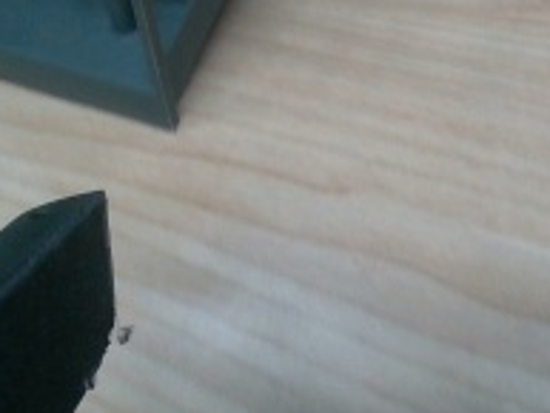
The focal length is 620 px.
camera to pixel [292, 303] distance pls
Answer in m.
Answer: Roughly 0.136 m
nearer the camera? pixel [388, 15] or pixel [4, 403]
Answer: Pixel [4, 403]
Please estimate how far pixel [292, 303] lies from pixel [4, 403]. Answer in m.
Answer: Roughly 0.076 m
